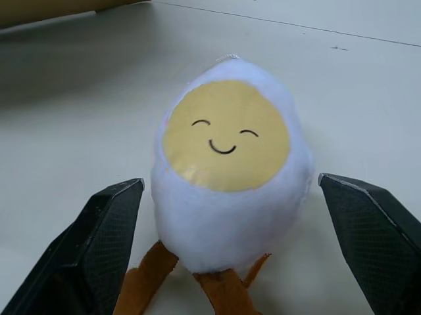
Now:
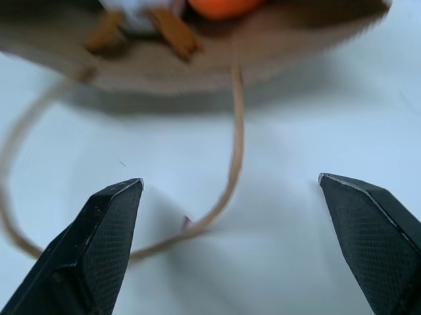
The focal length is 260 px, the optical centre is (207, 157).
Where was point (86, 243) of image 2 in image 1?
on the gripper
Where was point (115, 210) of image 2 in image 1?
on the gripper
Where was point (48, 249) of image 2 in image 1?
on the gripper
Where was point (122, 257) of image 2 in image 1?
on the gripper
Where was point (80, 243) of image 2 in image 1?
on the gripper
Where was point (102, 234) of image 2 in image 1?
on the gripper
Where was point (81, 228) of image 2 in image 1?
on the gripper
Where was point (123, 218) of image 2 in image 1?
on the gripper
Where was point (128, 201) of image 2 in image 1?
on the gripper
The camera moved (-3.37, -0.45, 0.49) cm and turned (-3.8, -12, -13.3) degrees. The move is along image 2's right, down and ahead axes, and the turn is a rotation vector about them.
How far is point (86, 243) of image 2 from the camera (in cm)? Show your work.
Same point in image 1: it moves with the camera, so can't triangulate
Estimated depth ≈ 6.1 cm
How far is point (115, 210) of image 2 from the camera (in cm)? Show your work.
Same point in image 1: it moves with the camera, so can't triangulate
Estimated depth ≈ 7.6 cm
